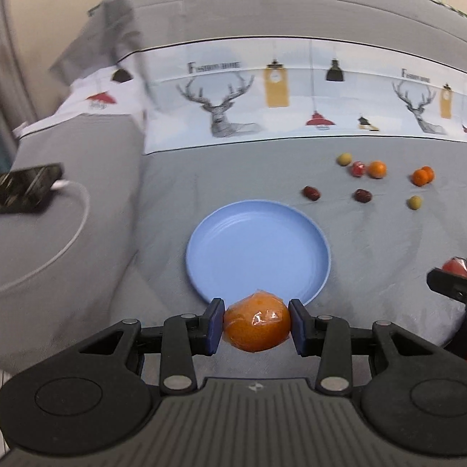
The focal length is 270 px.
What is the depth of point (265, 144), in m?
0.565
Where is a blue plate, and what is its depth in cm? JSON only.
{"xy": [229, 252], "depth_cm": 38.5}
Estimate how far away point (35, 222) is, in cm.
22.3
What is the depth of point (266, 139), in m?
0.578
